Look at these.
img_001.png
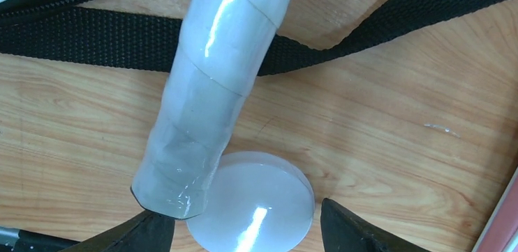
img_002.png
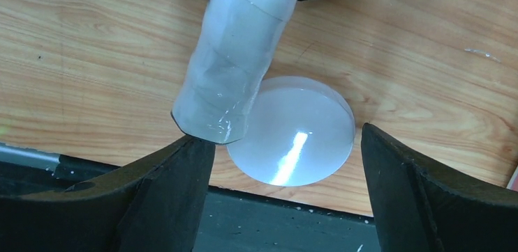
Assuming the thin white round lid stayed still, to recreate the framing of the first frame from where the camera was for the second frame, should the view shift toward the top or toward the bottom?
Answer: Toward the top
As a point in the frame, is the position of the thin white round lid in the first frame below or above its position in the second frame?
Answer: Below
